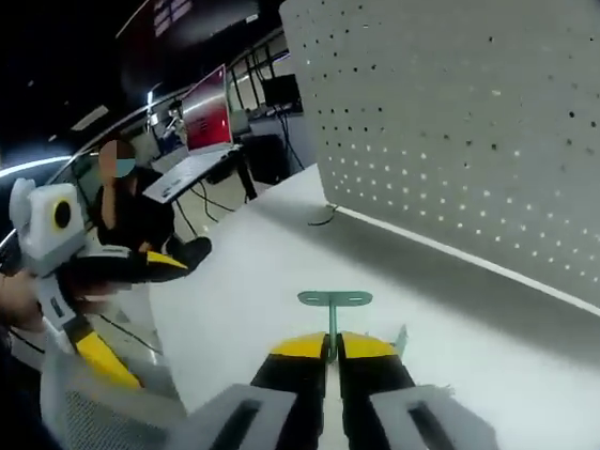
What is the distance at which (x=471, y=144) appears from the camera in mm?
161

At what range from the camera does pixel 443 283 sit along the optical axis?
21.9 centimetres

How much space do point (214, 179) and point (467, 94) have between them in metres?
3.743

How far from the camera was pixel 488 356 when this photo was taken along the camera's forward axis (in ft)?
0.429

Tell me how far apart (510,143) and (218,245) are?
47.3cm

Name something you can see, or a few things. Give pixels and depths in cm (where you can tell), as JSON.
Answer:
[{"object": "seated person", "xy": [124, 204]}, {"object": "red monitor", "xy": [209, 108], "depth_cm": 58.5}]

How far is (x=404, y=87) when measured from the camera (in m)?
0.183

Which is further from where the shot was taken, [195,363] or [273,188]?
[273,188]

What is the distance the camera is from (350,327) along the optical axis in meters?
0.219

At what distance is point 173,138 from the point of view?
152.54 inches

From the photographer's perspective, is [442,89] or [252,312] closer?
[442,89]

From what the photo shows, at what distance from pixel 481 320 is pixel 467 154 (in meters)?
0.174

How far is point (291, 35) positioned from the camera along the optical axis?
243 millimetres

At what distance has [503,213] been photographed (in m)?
0.163

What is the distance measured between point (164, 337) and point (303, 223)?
309mm

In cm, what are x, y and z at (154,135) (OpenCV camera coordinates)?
(-343.2, -203.0, 413.8)

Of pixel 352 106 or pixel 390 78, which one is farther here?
pixel 352 106

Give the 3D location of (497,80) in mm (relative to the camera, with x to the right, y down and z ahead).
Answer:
(159, -124, 103)
